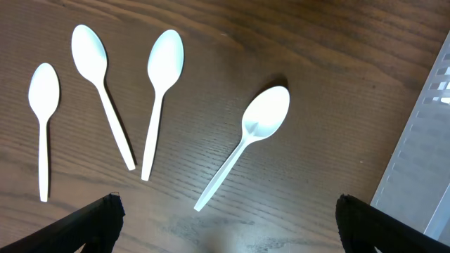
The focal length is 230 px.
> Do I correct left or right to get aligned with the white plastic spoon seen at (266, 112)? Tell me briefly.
Should be right.
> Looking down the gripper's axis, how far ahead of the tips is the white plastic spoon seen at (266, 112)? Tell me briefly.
About 5.6 inches.
